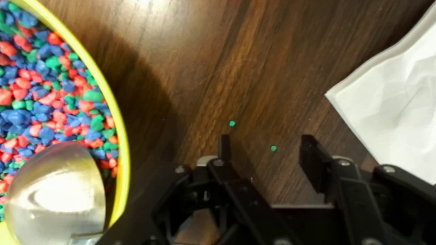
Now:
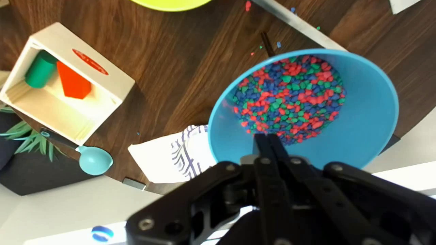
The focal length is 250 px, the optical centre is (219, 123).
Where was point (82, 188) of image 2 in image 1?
out of view
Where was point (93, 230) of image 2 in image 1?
out of view
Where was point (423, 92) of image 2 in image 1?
out of view
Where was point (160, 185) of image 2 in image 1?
out of view
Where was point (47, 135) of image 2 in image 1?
out of view
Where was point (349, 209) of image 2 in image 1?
on the gripper
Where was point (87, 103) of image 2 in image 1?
out of view
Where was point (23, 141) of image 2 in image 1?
out of view
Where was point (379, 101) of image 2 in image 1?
out of view
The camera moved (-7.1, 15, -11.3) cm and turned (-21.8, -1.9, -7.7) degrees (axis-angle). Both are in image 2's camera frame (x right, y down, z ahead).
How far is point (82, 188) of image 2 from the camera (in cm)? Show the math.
Match in image 1: out of view, so can't triangulate
Depth ≈ 148.3 cm
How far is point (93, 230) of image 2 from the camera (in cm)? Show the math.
Match in image 1: out of view, so can't triangulate
Depth ≈ 114.4 cm
